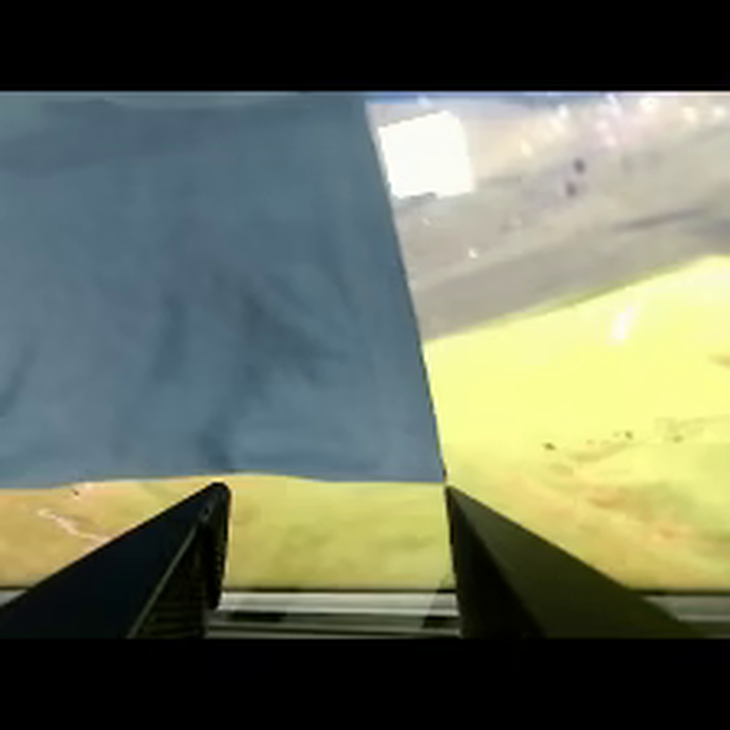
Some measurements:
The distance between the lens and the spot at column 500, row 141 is 0.251m.
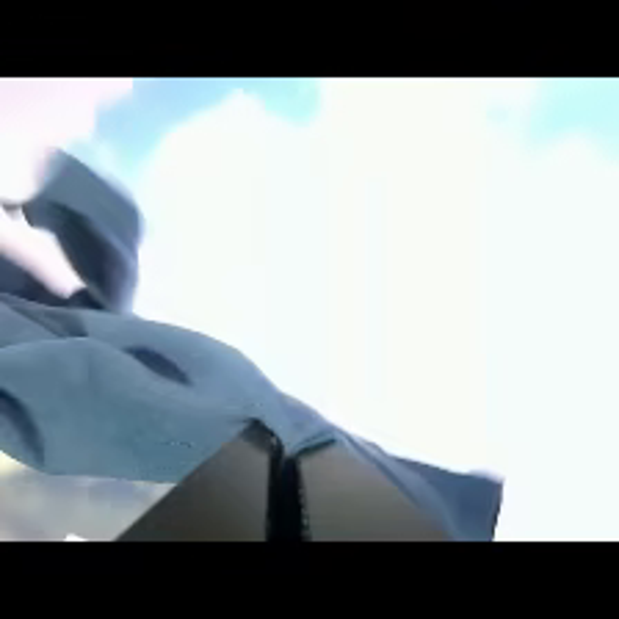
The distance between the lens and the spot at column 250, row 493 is 0.116m.
